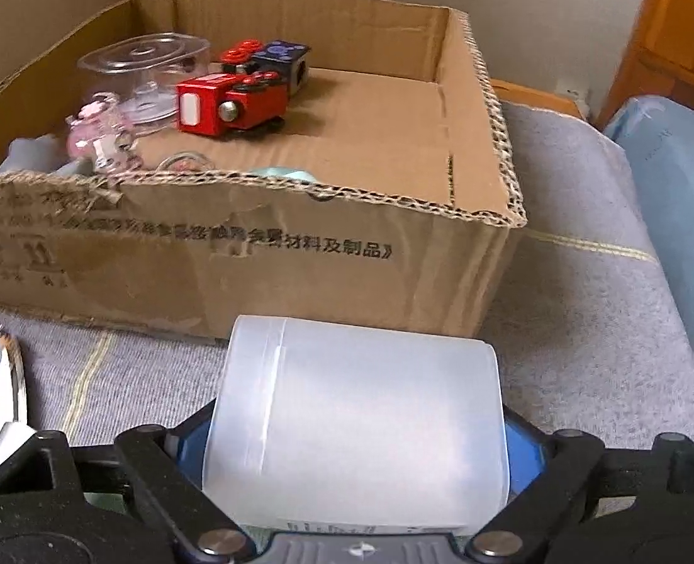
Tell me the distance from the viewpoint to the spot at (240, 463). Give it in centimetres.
10.4 cm, roughly.
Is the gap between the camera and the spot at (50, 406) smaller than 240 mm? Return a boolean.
true
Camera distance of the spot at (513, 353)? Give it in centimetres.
The spot at (513, 353) sits about 19.2 cm away.
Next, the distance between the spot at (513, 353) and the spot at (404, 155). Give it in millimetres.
Roughly 123 mm.
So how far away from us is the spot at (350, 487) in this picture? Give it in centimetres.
That's 10.2 cm.
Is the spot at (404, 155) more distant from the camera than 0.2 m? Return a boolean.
true
